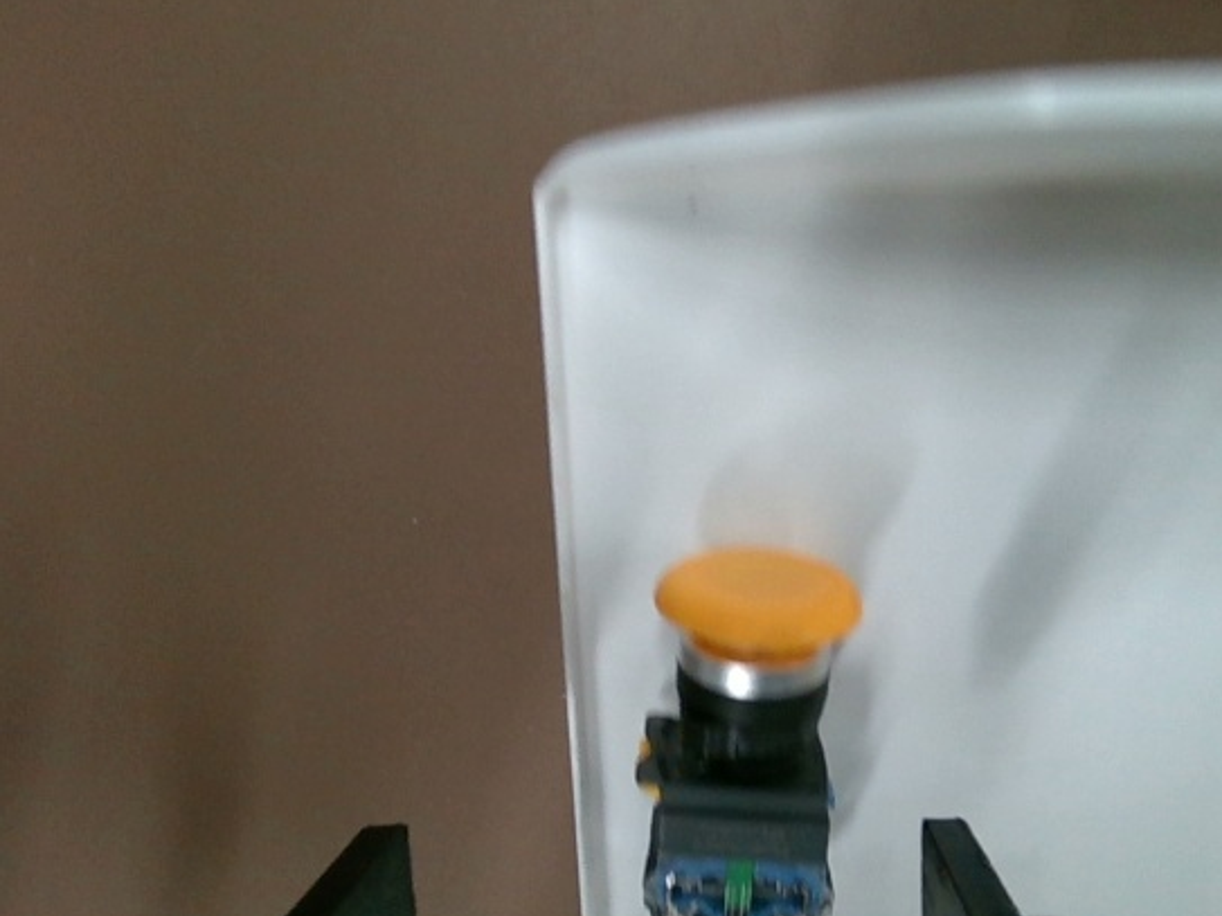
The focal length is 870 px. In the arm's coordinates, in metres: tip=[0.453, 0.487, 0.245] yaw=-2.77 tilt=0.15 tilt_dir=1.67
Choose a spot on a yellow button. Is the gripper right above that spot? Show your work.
Yellow button: pixel (748, 723)
Where the gripper would land: (670, 821)
Error right in the picture ~ 0.015 m
Error up in the picture ~ 0.020 m
Picture right, in the arm's axes = (cos(yaw), sin(yaw)) = (cos(-2.77), sin(-2.77)) = (-0.932, -0.363)
Picture up, in the arm's axes = (-sin(yaw), cos(yaw)) = (0.363, -0.932)
Move = error right * picture right + error up * picture up = 0.015 * (-0.932, -0.363) + 0.020 * (0.363, -0.932) = (-0.007, -0.024) m
Target = tip + move = (0.453, 0.487) + (-0.007, -0.024) = (0.446, 0.463) m
Distance to move = sqrt((-0.007)**2 + (-0.024)**2) = 0.025 m
Lined up (within 0.02 m)? 0.025 >= 0.02, so no
